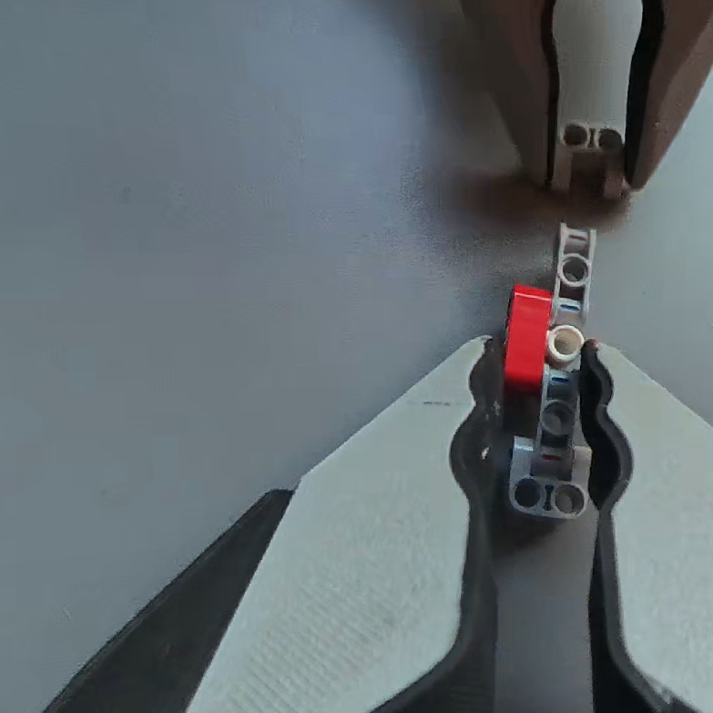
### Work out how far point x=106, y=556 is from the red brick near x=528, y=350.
approximately 9.2 cm

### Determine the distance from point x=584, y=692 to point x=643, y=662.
approximately 7.7 cm

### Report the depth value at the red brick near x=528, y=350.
approximately 14.3 cm

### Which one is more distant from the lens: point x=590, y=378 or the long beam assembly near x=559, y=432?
the long beam assembly near x=559, y=432

